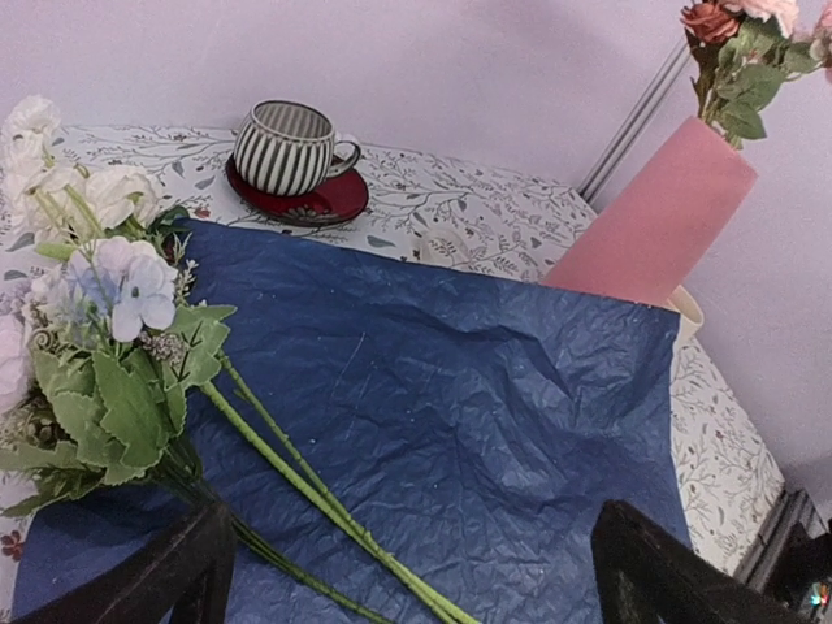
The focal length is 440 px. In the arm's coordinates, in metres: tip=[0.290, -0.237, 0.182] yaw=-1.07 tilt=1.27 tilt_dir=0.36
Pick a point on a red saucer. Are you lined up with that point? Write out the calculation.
Red saucer: pixel (339, 200)
Going straight down, the gripper lands at: (287, 599)
Error right in the image ≈ -0.015 m (as if seen from straight overhead; perspective puts the point's pixel right of the landing spot)
Error up in the image ≈ 0.380 m
Image right, in the arm's axes = (cos(yaw), sin(yaw)) = (cos(-1.07), sin(-1.07)) = (0.480, -0.877)
Image up, in the arm's axes = (-sin(yaw), cos(yaw)) = (0.877, 0.480)
Move = error right * image right + error up * image up = -0.015 * (0.480, -0.877) + 0.380 * (0.877, 0.480) = (0.326, 0.196) m
Goal = tip + move = (0.290, -0.237) + (0.326, 0.196) = (0.616, -0.041) m
Distance to move = sqrt(0.326^2 + 0.196^2) = 0.380 m
Lined up (within 0.02 m)? 0.380 >= 0.02, so no
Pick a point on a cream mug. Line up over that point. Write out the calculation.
Cream mug: pixel (284, 148)
Going straight down, the gripper lands at: (287, 599)
Error right in the image ≈ -0.085 m
Error up in the image ≈ 0.339 m
Image right, in the arm's axes = (cos(yaw), sin(yaw)) = (cos(-1.07), sin(-1.07)) = (0.480, -0.877)
Image up, in the arm's axes = (-sin(yaw), cos(yaw)) = (0.877, 0.480)
Move = error right * image right + error up * image up = -0.085 * (0.480, -0.877) + 0.339 * (0.877, 0.480) = (0.257, 0.237) m
Goal = tip + move = (0.290, -0.237) + (0.257, 0.237) = (0.547, 0.000) m
Distance to move = sqrt(0.257^2 + 0.237^2) = 0.350 m
Lined up to begin with (within 0.02 m)? 0.350 >= 0.02, so no
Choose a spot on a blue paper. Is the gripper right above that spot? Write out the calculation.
Blue paper: pixel (472, 410)
Going straight down, the gripper lands at: (287, 599)
Error right in the image ≈ 0.125 m
Error up in the image ≈ 0.160 m
Image right, in the arm's axes = (cos(yaw), sin(yaw)) = (cos(-1.07), sin(-1.07)) = (0.480, -0.877)
Image up, in the arm's axes = (-sin(yaw), cos(yaw)) = (0.877, 0.480)
Move = error right * image right + error up * image up = 0.125 * (0.480, -0.877) + 0.160 * (0.877, 0.480) = (0.200, -0.033) m
Goal = tip + move = (0.290, -0.237) + (0.200, -0.033) = (0.490, -0.270) m
Distance to move = sqrt(0.200^2 + (-0.033)^2) = 0.203 m
Lined up (within 0.02 m)? 0.203 >= 0.02, so no
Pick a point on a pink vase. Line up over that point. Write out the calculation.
Pink vase: pixel (640, 250)
Going straight down, the gripper lands at: (287, 599)
Error right in the image ≈ 0.244 m
Error up in the image ≈ 0.275 m
Image right, in the arm's axes = (cos(yaw), sin(yaw)) = (cos(-1.07), sin(-1.07)) = (0.480, -0.877)
Image up, in the arm's axes = (-sin(yaw), cos(yaw)) = (0.877, 0.480)
Move = error right * image right + error up * image up = 0.244 * (0.480, -0.877) + 0.275 * (0.877, 0.480) = (0.358, -0.082) m
Goal = tip + move = (0.290, -0.237) + (0.358, -0.082) = (0.648, -0.319) m
Distance to move = sqrt(0.358^2 + (-0.082)^2) = 0.367 m
Lined up to begin with (within 0.02 m)? 0.367 >= 0.02, so no
